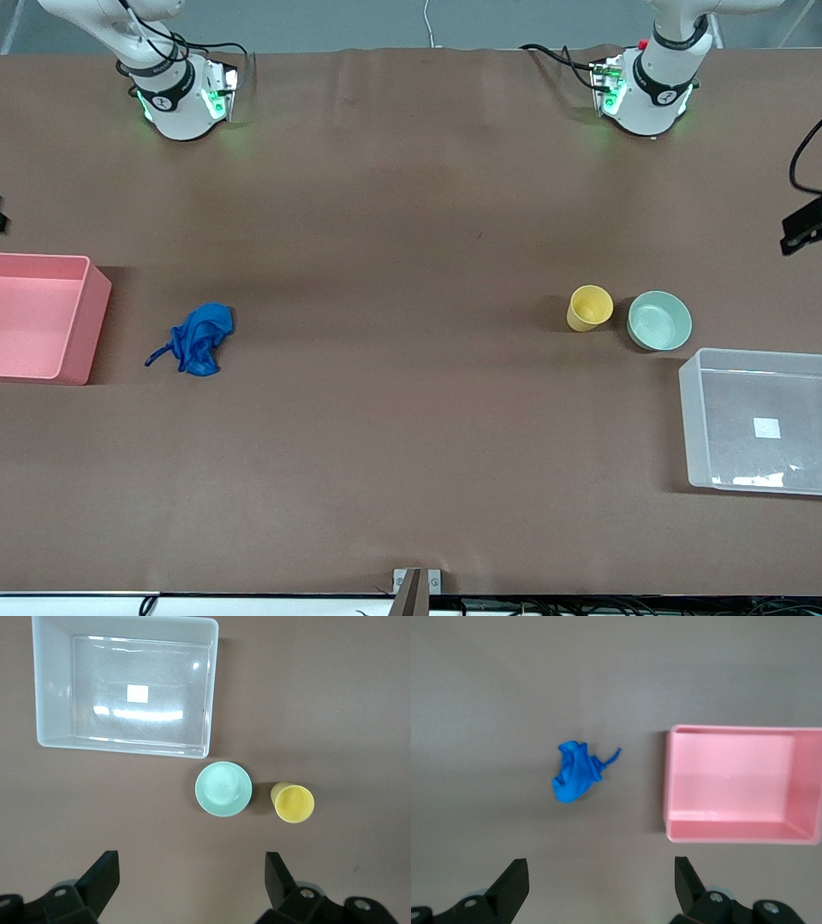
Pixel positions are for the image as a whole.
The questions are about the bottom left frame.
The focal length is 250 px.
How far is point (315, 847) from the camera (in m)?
0.593
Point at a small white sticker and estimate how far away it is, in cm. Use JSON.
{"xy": [137, 693], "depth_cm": 53.7}
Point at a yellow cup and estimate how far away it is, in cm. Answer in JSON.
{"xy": [294, 803], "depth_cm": 54.3}
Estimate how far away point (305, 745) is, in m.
0.552
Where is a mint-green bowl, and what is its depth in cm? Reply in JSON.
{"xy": [222, 788], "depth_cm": 56.9}
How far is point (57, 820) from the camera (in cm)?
59.0
